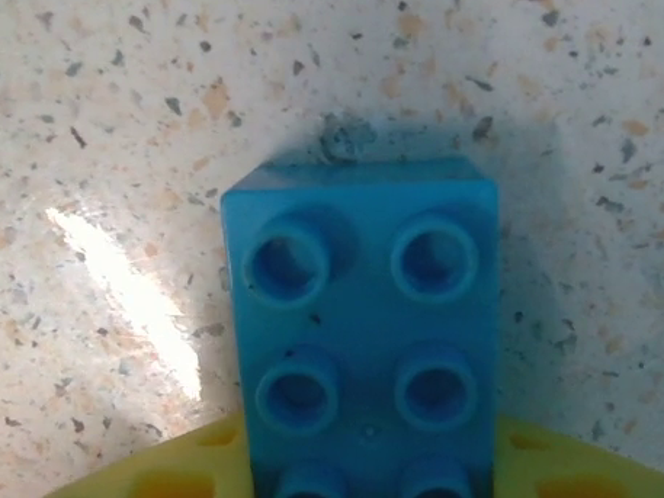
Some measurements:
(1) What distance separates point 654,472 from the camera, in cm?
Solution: I'd say 6.8 centimetres.
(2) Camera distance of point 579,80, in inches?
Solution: Somewhere near 3.0 inches.
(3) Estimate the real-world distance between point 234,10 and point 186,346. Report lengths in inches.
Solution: ~2.0 inches
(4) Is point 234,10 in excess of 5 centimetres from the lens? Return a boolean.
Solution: true
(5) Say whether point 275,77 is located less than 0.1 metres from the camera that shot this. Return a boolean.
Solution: true
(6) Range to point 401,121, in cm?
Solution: 8.0 centimetres, roughly.
